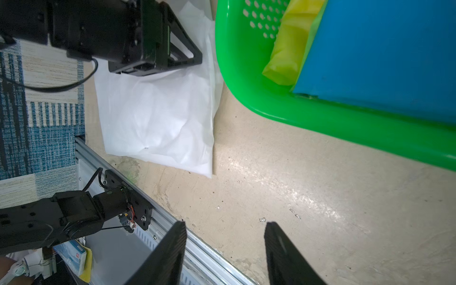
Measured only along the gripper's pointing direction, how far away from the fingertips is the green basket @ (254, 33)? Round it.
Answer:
4in.
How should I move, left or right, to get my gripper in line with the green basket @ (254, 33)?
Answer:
Right.
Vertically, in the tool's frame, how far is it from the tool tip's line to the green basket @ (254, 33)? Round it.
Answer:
Up 4in.
